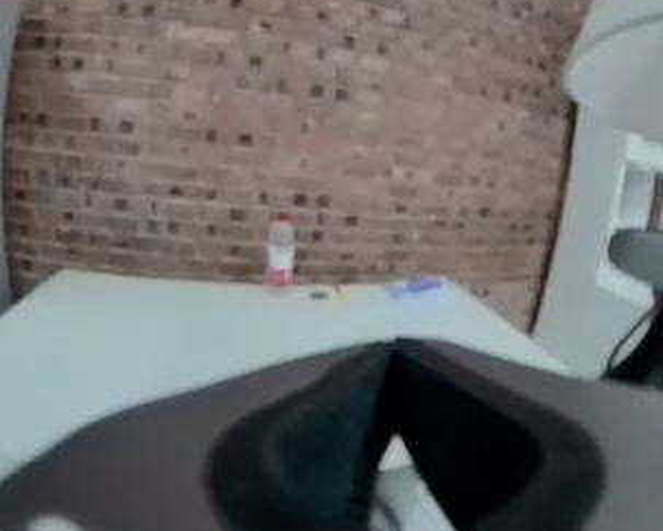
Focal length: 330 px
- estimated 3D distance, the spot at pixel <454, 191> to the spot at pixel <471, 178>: 8.7 centimeters
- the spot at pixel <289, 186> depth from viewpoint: 98.8 centimeters
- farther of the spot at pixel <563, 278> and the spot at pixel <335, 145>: the spot at pixel <563, 278>
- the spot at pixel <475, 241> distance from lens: 119.7 centimeters
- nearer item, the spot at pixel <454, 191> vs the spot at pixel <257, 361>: the spot at pixel <257, 361>
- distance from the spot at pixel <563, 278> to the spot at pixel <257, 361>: 123.1 centimeters
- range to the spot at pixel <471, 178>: 109.2 centimeters
